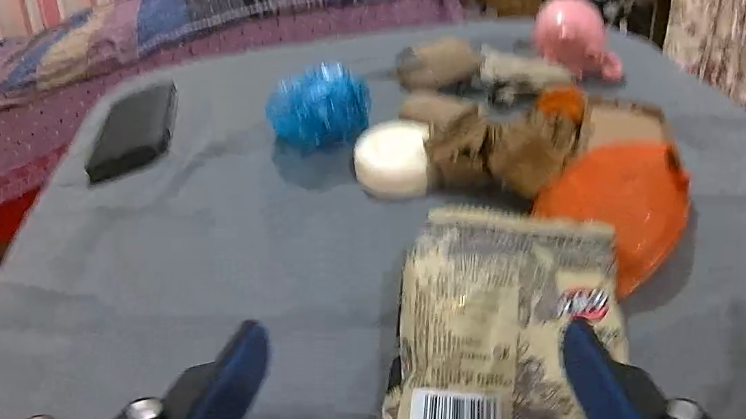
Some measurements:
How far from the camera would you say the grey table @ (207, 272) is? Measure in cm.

20.5 cm

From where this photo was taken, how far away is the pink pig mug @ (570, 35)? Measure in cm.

35.6 cm

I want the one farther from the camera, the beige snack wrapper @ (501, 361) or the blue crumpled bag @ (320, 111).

The blue crumpled bag

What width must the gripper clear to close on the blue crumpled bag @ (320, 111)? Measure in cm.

7.5 cm

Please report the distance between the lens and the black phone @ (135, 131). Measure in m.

0.311 m

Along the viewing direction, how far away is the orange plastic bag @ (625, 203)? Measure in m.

0.188 m

